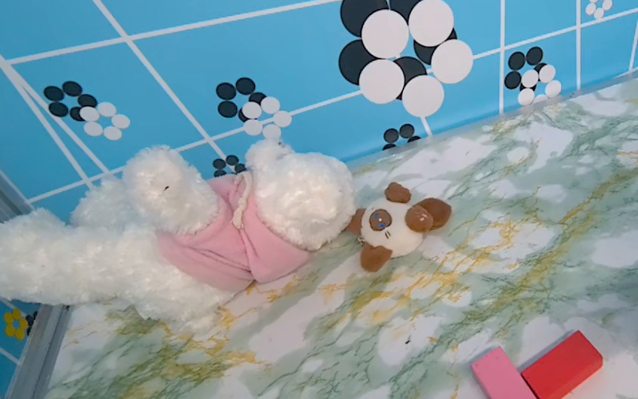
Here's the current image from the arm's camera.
<question>Could you tell me how far apart pixel (34, 394) and pixel (148, 310) really are?
A. 5 inches B. 22 inches C. 11 inches</question>
<answer>A.</answer>
<question>Could you tell me how far apart pixel (160, 255) and pixel (458, 278) really are?
A. 5 inches B. 7 inches C. 3 inches D. 10 inches</question>
<answer>D.</answer>
<question>Could you tell me how far apart pixel (343, 364) and pixel (469, 233) really are? Round it.</question>
<answer>7 inches</answer>
<question>Which object, pixel (343, 364) or pixel (198, 113), has more distance to the camera?
A. pixel (198, 113) B. pixel (343, 364)</question>
<answer>A.</answer>
